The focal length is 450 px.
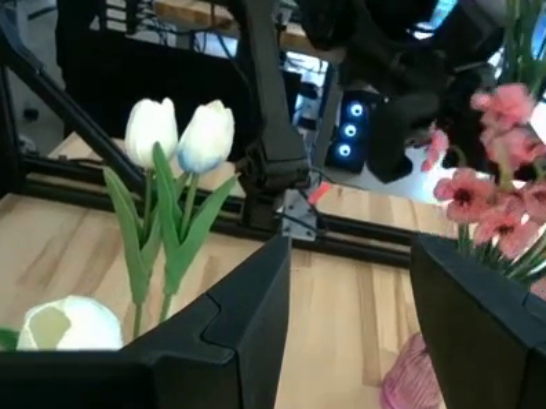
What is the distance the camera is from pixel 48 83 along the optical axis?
1.994 ft

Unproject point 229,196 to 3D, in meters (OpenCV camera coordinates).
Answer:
(-0.066, -0.014, 0.721)

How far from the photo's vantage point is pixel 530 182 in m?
0.257

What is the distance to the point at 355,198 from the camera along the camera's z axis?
30.83 inches

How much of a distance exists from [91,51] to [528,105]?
2.013m

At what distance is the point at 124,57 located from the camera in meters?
1.914

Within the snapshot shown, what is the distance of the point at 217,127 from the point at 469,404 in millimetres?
250

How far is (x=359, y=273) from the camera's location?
0.651 m

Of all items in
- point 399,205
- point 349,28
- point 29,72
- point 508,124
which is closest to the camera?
point 508,124

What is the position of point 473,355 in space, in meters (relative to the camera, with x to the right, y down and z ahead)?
(0.034, 0.025, 0.073)

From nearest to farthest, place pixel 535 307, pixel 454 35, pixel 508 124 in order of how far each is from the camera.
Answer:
pixel 535 307 → pixel 508 124 → pixel 454 35

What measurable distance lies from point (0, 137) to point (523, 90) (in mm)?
662

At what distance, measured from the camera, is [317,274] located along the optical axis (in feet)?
2.092

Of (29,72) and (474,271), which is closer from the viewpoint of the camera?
(474,271)

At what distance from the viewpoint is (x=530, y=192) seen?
0.820ft

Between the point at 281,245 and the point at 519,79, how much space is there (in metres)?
0.244

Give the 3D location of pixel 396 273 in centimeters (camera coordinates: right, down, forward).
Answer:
(18.6, 10.3, 66.1)

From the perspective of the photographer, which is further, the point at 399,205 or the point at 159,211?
the point at 399,205

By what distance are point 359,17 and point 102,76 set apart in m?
1.833

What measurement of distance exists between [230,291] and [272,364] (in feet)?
0.056

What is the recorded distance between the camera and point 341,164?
7.682 ft

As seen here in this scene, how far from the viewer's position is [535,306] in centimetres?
6.7

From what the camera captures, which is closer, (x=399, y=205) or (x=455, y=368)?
(x=455, y=368)
